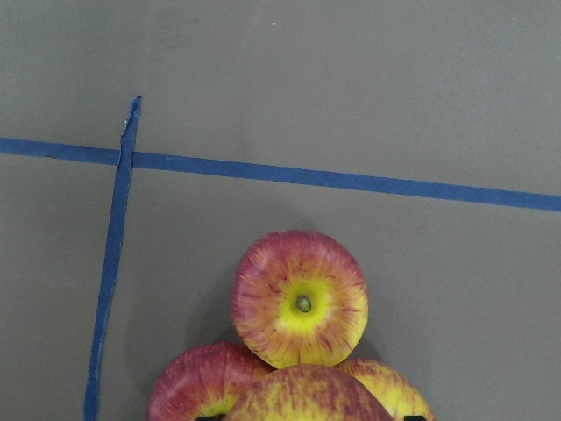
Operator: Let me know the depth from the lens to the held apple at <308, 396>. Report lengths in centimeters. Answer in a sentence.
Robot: Along the camera's viewing axis, the held apple at <308, 396> is 14.1 cm out.
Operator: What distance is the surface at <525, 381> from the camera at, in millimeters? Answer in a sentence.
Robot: Looking through the camera, the surface at <525, 381> is about 246 mm away.
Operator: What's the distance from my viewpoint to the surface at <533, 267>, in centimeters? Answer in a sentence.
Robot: Measured from the camera, the surface at <533, 267> is 25.2 cm away.
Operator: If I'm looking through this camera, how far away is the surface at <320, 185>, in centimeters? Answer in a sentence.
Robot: Measured from the camera, the surface at <320, 185> is 25.4 cm away.
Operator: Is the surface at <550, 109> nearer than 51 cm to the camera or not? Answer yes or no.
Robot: Yes
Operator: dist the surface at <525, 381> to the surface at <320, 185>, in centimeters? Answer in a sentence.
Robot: A straight line from the surface at <525, 381> to the surface at <320, 185> would be 17.3 cm long.
